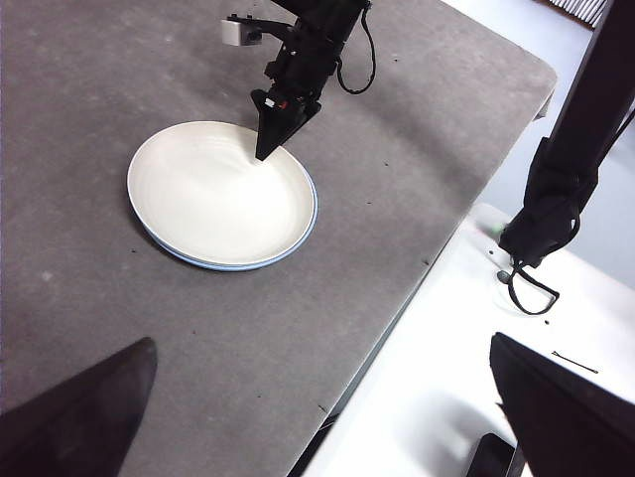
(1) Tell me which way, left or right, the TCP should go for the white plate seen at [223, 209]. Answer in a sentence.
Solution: Horizontally, the white plate seen at [223, 209] is offset from the gripper to the left.
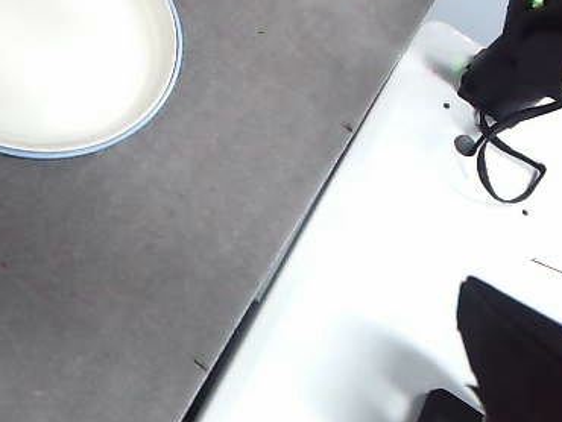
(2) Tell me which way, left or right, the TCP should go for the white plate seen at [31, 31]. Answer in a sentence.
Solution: Horizontally, the white plate seen at [31, 31] is offset from the gripper to the left.
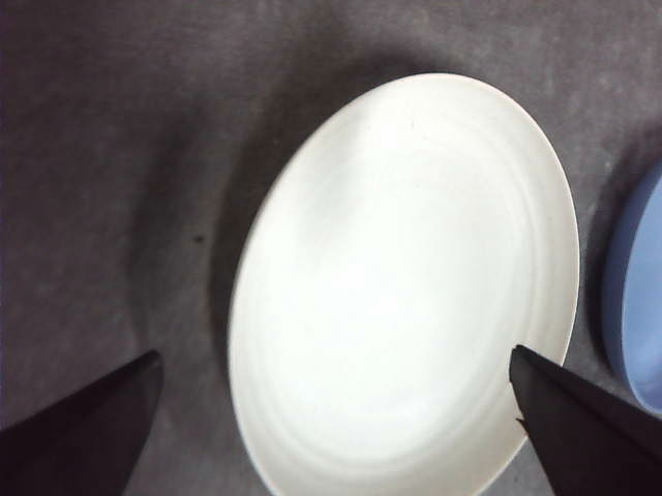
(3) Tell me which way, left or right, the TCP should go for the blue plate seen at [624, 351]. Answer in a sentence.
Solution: Horizontally, the blue plate seen at [624, 351] is offset from the gripper to the right.
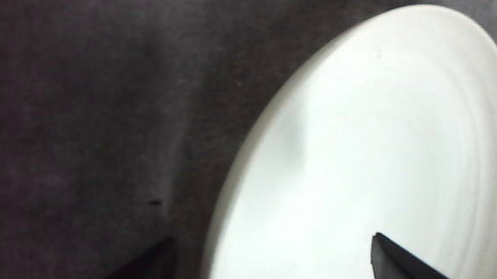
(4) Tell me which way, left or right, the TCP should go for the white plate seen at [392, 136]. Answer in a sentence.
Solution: Horizontally, the white plate seen at [392, 136] is offset from the gripper to the right.
